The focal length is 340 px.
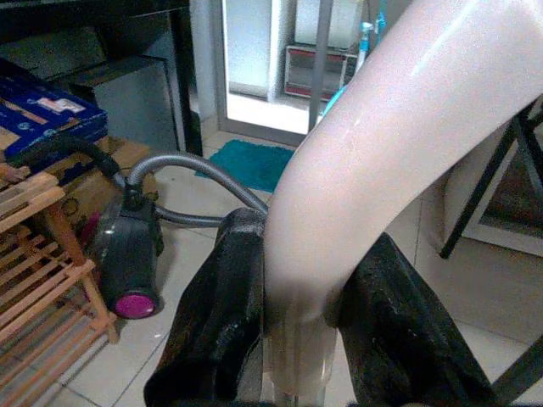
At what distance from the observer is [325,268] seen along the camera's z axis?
65 mm

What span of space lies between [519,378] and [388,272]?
62.1 cm

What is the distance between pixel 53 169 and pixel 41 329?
37.4cm

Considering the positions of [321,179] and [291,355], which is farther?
[291,355]

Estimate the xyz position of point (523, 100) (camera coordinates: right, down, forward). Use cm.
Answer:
(4.3, -1.7, 5.8)

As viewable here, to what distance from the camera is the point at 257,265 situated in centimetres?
6.7

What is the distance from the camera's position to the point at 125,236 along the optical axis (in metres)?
0.774

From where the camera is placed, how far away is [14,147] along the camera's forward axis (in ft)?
2.373

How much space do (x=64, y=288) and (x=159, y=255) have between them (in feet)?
1.360

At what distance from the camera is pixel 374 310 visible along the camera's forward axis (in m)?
0.060

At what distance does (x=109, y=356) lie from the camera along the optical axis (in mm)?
821

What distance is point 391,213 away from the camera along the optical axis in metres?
0.062

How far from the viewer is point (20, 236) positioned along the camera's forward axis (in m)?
0.764

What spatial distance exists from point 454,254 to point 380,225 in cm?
122.1

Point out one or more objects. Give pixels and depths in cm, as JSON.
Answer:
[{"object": "curved cream handle", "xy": [365, 170], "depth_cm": 5.7}]

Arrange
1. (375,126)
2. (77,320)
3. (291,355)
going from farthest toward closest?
(77,320), (291,355), (375,126)

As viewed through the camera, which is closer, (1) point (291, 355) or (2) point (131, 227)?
(1) point (291, 355)

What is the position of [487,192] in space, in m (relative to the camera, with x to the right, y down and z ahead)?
(0.647, -0.021, 1.029)
